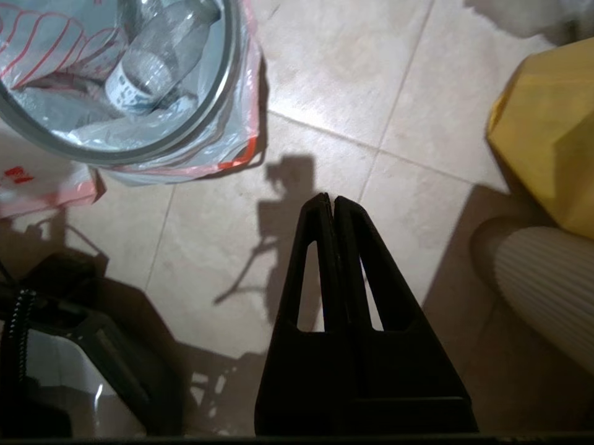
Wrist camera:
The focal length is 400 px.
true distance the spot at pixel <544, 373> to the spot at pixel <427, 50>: 0.633 metres.
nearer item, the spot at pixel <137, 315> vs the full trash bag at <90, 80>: The full trash bag at <90, 80>.
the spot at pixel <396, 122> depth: 0.656 metres.
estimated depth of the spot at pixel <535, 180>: 0.577 metres.
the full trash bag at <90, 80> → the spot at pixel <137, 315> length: 0.424 metres.
